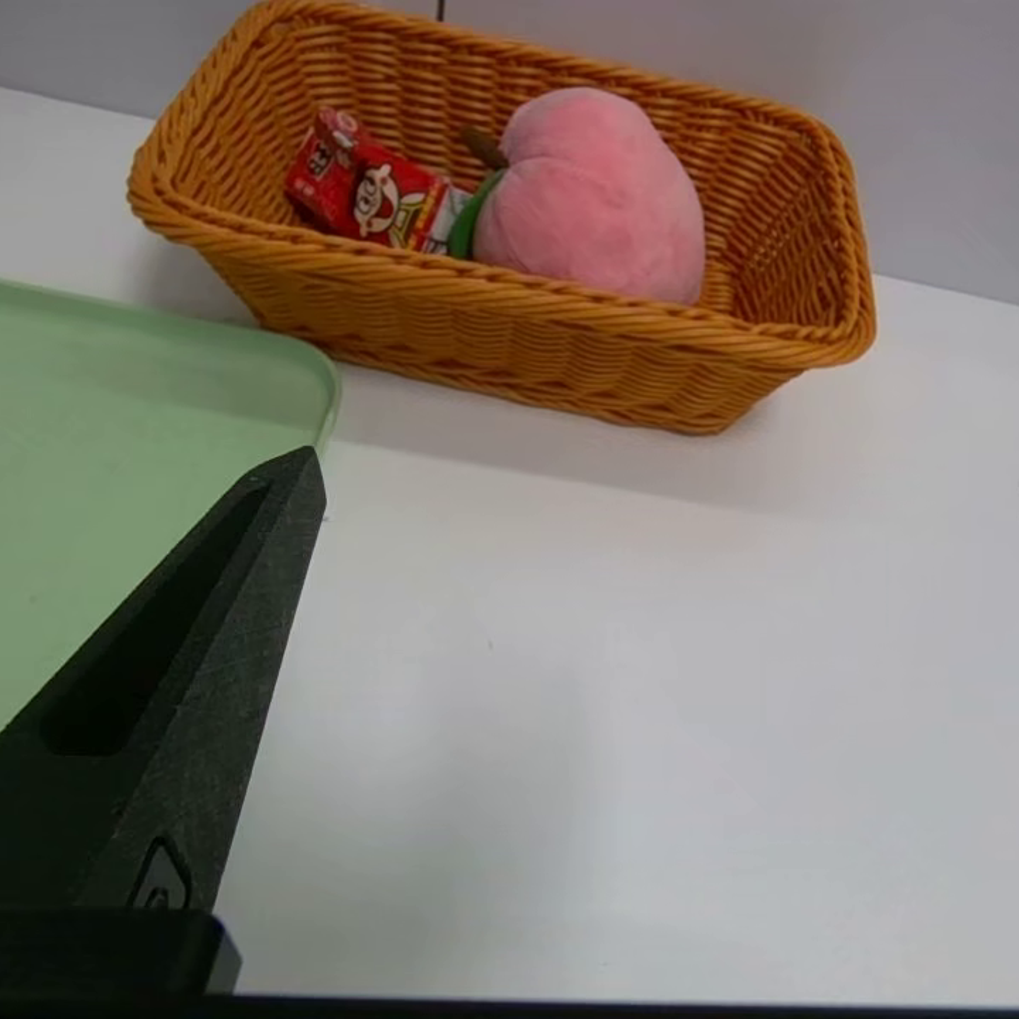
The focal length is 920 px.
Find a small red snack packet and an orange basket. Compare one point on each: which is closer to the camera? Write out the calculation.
Small red snack packet: pixel (375, 200), depth ~ 40.9 cm
Orange basket: pixel (445, 320), depth ~ 36.7 cm
Compare the depths: 36.7 < 40.9
Answer: orange basket
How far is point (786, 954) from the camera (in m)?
0.292
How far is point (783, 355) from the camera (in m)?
0.347
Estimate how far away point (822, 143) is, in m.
0.449
